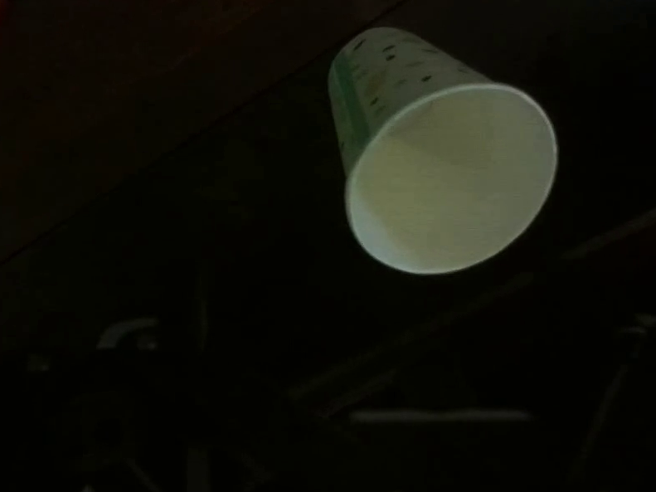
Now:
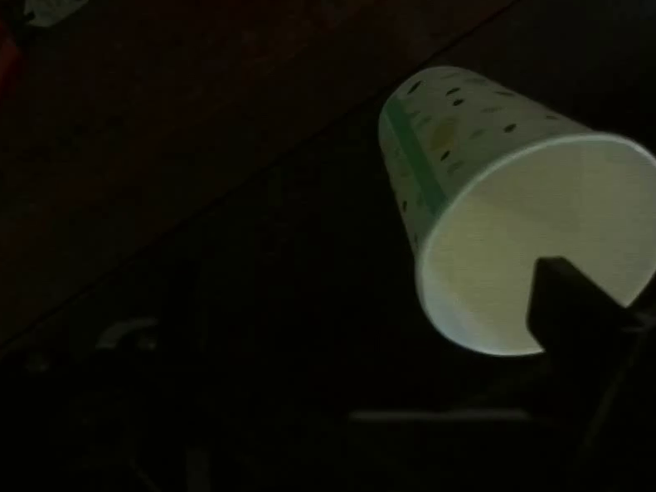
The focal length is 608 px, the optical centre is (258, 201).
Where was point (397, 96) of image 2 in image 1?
[345, 52]
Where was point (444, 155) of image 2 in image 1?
[373, 101]
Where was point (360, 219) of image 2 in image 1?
[312, 164]
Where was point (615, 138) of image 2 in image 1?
[506, 87]
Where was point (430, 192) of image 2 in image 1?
[359, 133]
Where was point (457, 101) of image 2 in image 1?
[389, 57]
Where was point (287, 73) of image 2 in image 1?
[247, 28]
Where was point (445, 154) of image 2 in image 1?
[374, 101]
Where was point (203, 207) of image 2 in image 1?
[171, 148]
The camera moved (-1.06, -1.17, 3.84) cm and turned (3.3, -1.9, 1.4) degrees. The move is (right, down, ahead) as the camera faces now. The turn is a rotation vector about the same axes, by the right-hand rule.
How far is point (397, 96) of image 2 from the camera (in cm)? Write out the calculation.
In image 1: (345, 52)
Lens distortion: small
Corrected for the turn = (345, 52) rotated by (-3.3, 1.9, -1.4) degrees = (361, 86)
Shift in x = 361 − 397 = -36 px
Pixels from centre = 361 − 258 = 103 px
Depth = (focal length × move right − pixels from centre × move ahead) / shift = (608 × (-1.06) − 103 × 3.84) / (-36) = (-644.48 − 395.52) / (-36) = -1040 / (-36) = 28.9 cm
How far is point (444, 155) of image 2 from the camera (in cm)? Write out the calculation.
In image 1: (373, 101)
Lens distortion: small
Corrected for the turn = (373, 101) rotated by (-3.3, 1.9, -1.4) degrees = (391, 133)
Shift in x = 391 − 444 = -53 px
Pixels from centre = 391 − 258 = 133 px
Depth = (focal length × move right − pixels from centre × move ahead) / shift = (608 × (-1.06) − 133 × 3.84) / (-53) = (-644.48 − 510.72) / (-53) = -1155.2 / (-53) = 21.8 cm
